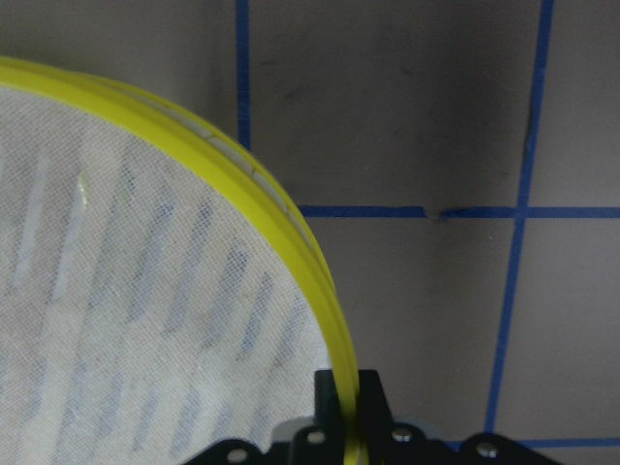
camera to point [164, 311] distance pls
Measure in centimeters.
17.7
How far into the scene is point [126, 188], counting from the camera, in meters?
0.160
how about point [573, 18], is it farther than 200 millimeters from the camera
Yes
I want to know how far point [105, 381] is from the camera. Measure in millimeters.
186
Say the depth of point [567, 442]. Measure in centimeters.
44.9
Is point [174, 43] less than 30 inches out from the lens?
Yes
